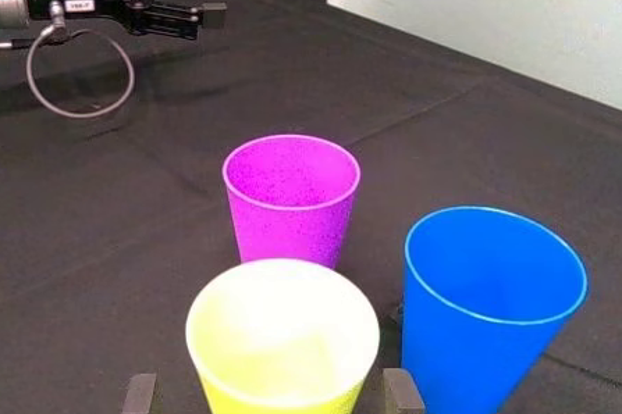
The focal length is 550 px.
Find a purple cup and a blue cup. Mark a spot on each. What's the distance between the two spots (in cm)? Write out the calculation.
Purple cup: pixel (290, 184), depth ≈ 29.8 cm
Blue cup: pixel (497, 282), depth ≈ 24.1 cm
Difference across the image ≈ 9.8 cm
Depth difference = 29.8 − 24.1 = 5.7 cm
Distance = √(difference across the image² + depth difference²) = √(9.8² + 5.7²) = 11.3 cm
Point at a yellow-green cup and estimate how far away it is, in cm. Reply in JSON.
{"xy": [280, 329], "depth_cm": 21.5}
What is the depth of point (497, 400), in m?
0.22
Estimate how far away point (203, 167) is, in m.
0.41
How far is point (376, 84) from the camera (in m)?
0.51
